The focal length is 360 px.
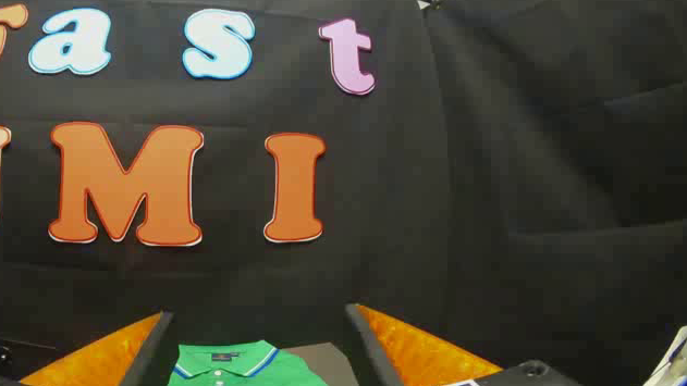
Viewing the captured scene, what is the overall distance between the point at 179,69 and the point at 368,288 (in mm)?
922

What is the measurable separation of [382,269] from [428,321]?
12.29 inches

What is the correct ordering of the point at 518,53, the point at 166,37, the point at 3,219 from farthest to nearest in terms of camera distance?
the point at 518,53
the point at 166,37
the point at 3,219

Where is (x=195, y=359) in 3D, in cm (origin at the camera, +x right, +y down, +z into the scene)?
(-18.0, 26.0, 39.8)

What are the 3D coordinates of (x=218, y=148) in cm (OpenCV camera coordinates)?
(-32.1, -13.2, 87.6)

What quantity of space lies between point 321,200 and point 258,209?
189 mm

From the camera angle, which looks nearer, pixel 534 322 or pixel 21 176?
pixel 21 176

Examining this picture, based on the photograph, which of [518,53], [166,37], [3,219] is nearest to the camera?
[3,219]

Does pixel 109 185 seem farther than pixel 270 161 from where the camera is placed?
No

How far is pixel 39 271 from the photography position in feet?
2.010

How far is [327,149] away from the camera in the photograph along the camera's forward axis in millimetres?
1042

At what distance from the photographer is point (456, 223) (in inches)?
47.14

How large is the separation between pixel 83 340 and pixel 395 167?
42.69 inches

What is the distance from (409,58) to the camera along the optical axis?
1.260 metres

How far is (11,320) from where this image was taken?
555 millimetres

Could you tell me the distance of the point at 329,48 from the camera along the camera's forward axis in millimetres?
1106

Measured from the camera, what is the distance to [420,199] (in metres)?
1.178

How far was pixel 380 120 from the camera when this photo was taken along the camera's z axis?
1157 millimetres

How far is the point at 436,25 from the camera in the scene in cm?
130.4

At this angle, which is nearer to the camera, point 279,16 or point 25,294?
point 25,294

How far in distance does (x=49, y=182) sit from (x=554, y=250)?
1.358 meters

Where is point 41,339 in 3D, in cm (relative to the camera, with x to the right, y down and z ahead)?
(-72.8, 46.5, 59.4)

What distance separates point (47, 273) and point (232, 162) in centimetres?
59.1
